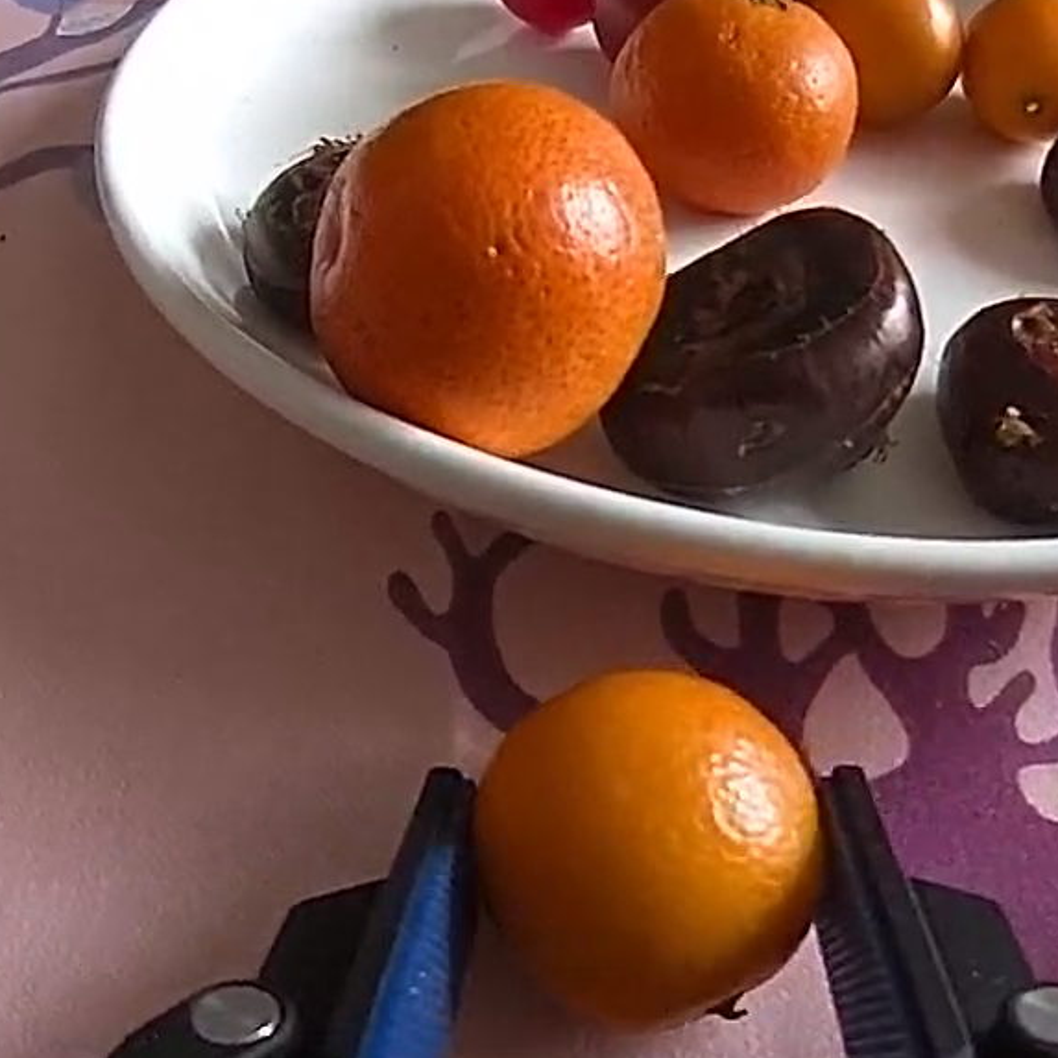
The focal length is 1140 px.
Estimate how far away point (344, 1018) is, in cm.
7.9
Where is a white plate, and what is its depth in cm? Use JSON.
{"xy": [327, 50], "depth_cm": 22.8}
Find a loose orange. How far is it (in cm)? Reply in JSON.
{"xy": [649, 841], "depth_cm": 10.1}
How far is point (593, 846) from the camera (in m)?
0.101
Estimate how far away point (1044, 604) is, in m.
0.162
